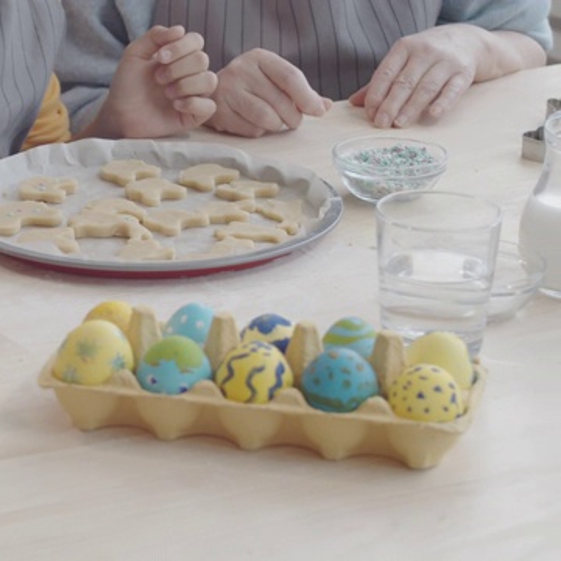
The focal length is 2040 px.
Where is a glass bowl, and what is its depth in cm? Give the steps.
Location: (387, 165)
Endpoints: (335, 165), (446, 164)
Apparent span = √((446 - 335)² + (165 - 164)²) = 111 px
Physical span ≈ 8.5 cm
Distance from the camera = focal length · physical span / apparent span = 2040 · 8.5 / 111 = 156.2 cm
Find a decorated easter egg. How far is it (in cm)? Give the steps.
Location: (338, 381)
Endpoints: (299, 388), (376, 374)
Apparent span = √((376 - 299)² + (388 - 374)²) = 78 px
Physical span ≈ 4.3 cm
Distance from the camera = focal length · physical span / apparent span = 2040 · 4.3 / 78 = 112.5 cm
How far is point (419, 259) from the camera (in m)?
1.273
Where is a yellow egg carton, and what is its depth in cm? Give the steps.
Location: (268, 415)
Endpoints: (38, 381), (468, 421)
Apparent span = √((468 - 38)² + (421 - 381)²) = 432 px
Physical span ≈ 24.3 cm
Distance from the camera = focal length · physical span / apparent span = 2040 · 24.3 / 432 = 114.8 cm
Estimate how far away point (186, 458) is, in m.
1.154
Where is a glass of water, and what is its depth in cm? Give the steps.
Location: (437, 264)
Endpoints: (435, 190), (437, 329)
Apparent span = √((437 - 435)² + (329 - 190)²) = 139 px
Physical span ≈ 8.6 cm
Distance from the camera = focal length · physical span / apparent span = 2040 · 8.6 / 139 = 126.2 cm
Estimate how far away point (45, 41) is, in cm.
193.3
